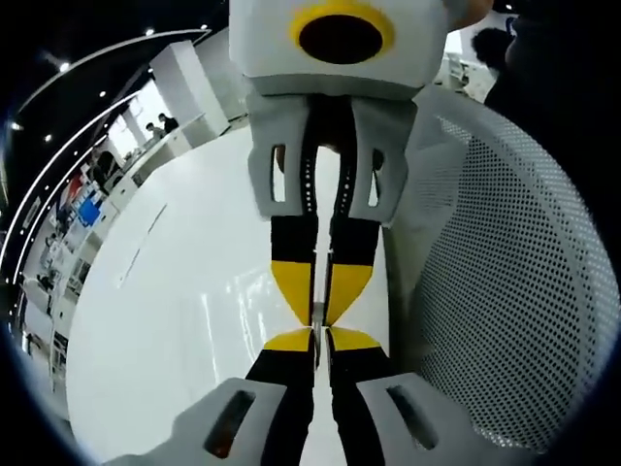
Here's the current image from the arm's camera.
Operator: i need the depth for the white table @ (165, 320)
Report lengths in cm. Tell me briefly.
Robot: About 24.0 cm from the camera.
Operator: Which of the spot at (212, 157) and the spot at (349, 268) is the camera farther from? Tell me briefly.
Robot: The spot at (212, 157) is the farther one.
Operator: does the spot at (238, 310) exceed 9.3 cm in distance from the camera
Robot: yes
Operator: depth check: the spot at (267, 249) vs the spot at (374, 300), which is farther
Tell me briefly.
Robot: The spot at (267, 249) lies farther out.
Operator: For the spot at (163, 325) and the spot at (307, 130), which is farther from the camera? Tell me briefly.
Robot: That would be the spot at (163, 325).
Operator: How far off is the spot at (267, 249) from the white table @ (165, 320), in cm? Tell me briefly.
Robot: Around 21.1 cm.
